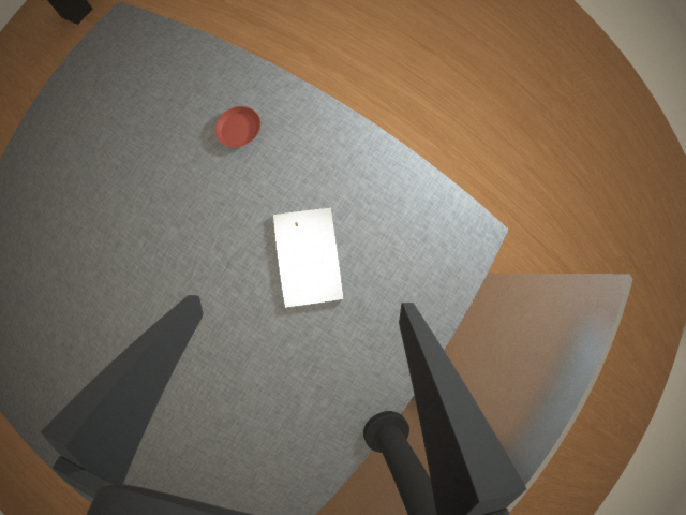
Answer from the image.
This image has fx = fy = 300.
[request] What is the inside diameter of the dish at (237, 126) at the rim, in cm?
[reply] 8.3
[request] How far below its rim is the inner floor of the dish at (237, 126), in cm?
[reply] 1.2
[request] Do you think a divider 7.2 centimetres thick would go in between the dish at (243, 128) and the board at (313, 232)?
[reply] Yes
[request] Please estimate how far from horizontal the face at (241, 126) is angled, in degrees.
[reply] 0
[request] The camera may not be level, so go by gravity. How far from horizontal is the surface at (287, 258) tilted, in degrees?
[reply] 0
